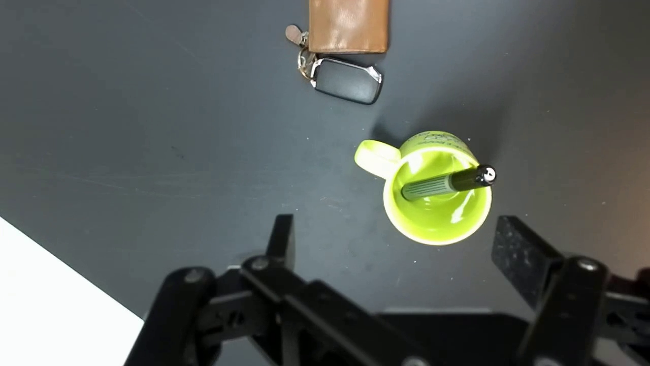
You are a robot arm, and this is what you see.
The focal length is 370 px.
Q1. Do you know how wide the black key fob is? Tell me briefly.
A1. About 35 mm, judging by the image.

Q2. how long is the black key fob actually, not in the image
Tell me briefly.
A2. I'd say 74 mm.

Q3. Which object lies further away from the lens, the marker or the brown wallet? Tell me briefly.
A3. Farther: the brown wallet

